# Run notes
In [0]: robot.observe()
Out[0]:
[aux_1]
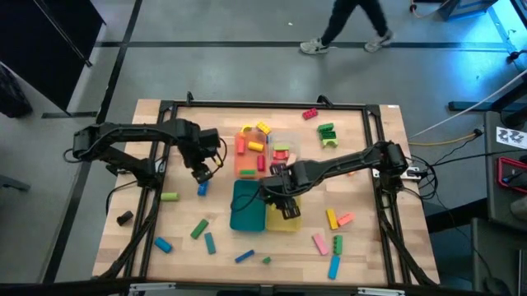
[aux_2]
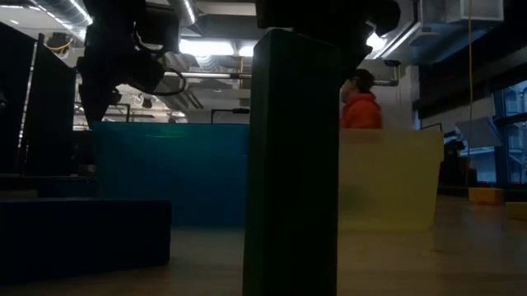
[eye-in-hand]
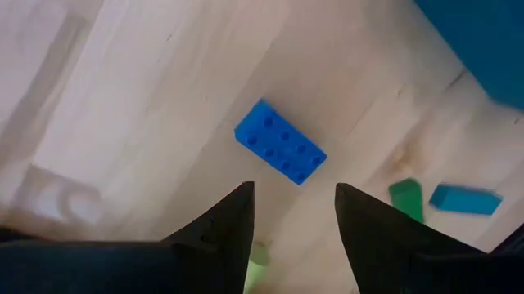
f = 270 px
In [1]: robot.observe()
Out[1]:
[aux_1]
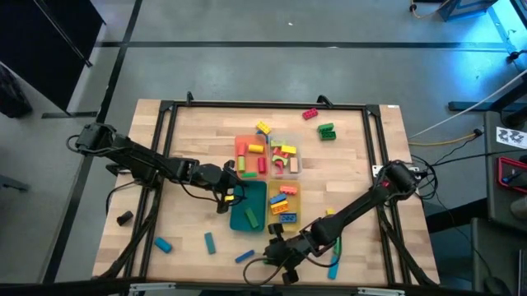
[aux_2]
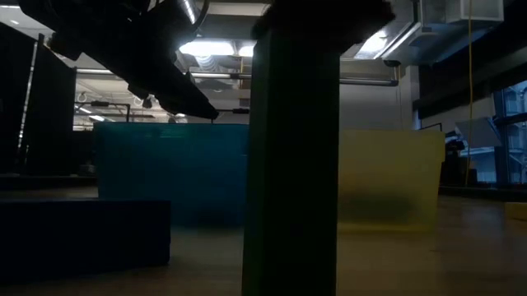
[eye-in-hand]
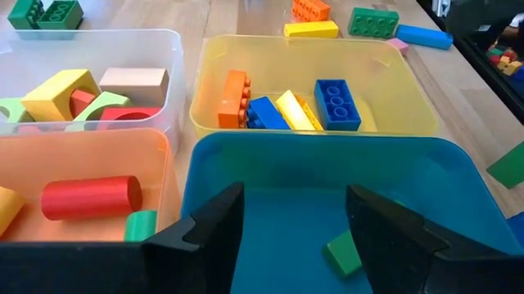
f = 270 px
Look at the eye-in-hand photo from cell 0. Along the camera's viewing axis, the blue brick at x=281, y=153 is 18 cm out.
